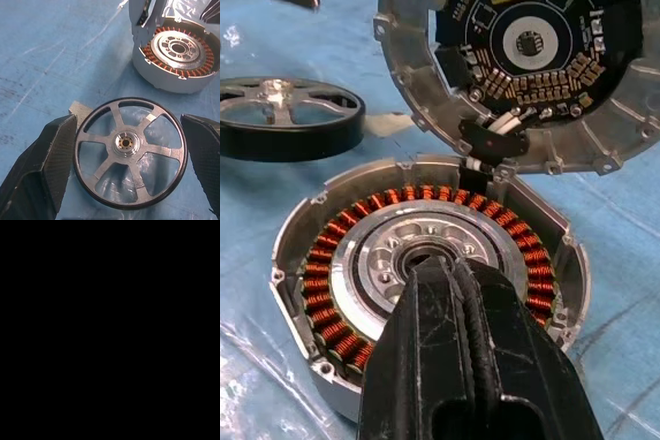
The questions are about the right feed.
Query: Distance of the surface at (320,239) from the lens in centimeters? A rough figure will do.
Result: roughly 14 centimeters
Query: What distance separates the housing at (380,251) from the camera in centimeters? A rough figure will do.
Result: roughly 14 centimeters
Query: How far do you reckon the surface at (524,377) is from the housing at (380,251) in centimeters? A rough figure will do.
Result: roughly 8 centimeters
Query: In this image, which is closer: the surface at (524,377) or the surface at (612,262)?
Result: the surface at (524,377)
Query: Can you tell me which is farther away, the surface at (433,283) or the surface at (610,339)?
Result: the surface at (610,339)
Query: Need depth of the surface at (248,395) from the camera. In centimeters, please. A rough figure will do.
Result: roughly 14 centimeters
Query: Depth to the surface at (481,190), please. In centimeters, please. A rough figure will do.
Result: roughly 17 centimeters
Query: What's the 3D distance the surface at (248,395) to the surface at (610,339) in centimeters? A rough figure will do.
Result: roughly 12 centimeters
